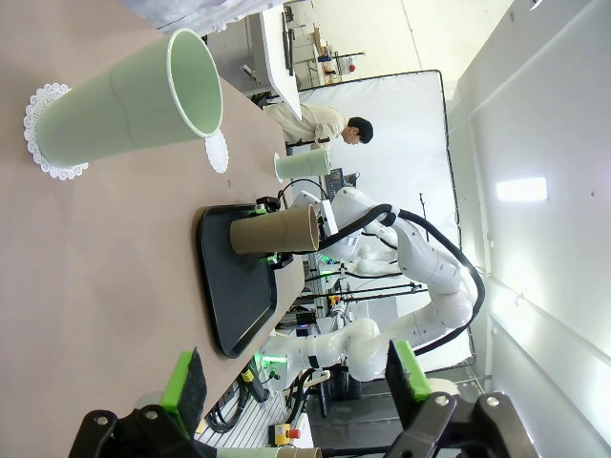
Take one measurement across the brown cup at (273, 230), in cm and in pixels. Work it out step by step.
Actual size ≈ 6.9 cm
Edges: (271, 213), (277, 251)
Size in pixels = √((277 − 271)² + (251 − 213)²) = 38 px
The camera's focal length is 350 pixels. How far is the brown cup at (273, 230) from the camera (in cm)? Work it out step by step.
Distance from the camera = focal length × actual size / size in pixels = 350 × 6.9 / 38 = 63.6 cm
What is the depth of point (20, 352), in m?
0.194
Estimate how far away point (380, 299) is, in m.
2.782
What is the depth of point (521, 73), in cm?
240.5
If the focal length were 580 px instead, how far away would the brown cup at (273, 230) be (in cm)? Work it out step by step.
Distance from the camera = focal length × actual size / size in pixels = 580 × 6.9 / 38 = 105.3 cm
